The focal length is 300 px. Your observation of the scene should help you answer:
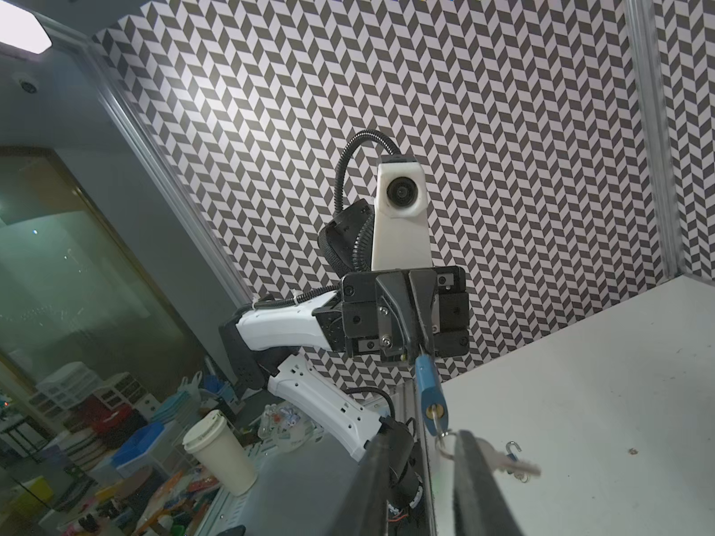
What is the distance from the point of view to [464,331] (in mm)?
228

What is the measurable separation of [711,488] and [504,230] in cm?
52.6

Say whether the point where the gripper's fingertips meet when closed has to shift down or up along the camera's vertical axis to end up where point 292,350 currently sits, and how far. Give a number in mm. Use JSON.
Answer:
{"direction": "down", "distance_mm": 80}

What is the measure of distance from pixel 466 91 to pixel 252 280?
62.9cm

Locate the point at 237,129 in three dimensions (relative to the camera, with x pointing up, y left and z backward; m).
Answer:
(0.265, 0.235, -0.690)

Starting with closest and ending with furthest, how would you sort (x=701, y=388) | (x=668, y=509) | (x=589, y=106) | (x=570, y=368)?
1. (x=668, y=509)
2. (x=701, y=388)
3. (x=570, y=368)
4. (x=589, y=106)

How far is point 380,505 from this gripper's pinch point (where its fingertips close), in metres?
0.031

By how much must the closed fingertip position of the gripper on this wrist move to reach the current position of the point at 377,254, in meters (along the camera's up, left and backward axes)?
(0.064, 0.000, -0.134)

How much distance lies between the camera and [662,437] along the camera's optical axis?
0.347 metres

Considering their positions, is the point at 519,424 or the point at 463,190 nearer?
the point at 519,424

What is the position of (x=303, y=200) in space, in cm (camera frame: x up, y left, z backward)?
(13.9, 11.0, -71.1)

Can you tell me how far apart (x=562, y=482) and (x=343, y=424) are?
1.118ft

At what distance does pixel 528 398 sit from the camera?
0.532 m

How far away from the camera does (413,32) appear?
603 mm

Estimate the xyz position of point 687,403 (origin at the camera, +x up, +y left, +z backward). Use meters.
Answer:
(-0.193, -0.503, -0.360)

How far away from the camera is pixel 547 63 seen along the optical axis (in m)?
0.576

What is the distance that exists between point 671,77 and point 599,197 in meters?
0.234

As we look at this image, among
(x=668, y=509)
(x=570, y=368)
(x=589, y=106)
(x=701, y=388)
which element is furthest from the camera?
(x=589, y=106)

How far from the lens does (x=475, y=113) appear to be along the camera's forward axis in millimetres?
621

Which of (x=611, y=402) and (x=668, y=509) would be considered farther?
(x=611, y=402)

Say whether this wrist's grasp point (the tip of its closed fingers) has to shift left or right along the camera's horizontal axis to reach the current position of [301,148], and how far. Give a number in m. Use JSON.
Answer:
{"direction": "left", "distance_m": 0.125}

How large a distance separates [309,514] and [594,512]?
1.684ft

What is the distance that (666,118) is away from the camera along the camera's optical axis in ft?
1.736

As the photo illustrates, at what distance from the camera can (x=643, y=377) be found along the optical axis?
43.3 centimetres

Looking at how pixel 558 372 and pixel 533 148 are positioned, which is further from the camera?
pixel 533 148

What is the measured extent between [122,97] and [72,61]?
73 millimetres

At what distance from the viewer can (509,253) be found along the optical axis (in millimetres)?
681
